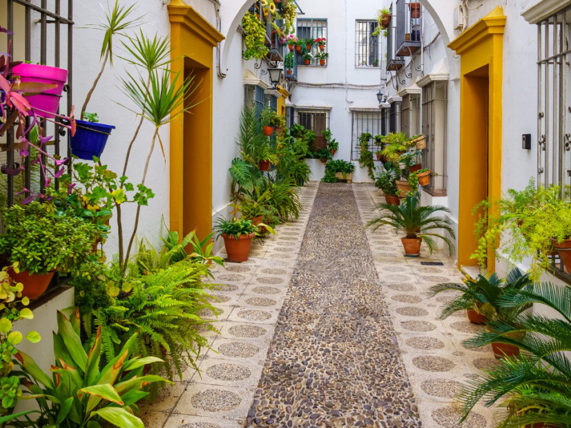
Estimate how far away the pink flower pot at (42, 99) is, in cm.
227.0
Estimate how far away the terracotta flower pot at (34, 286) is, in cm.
231.1
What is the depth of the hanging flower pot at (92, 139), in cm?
290.0
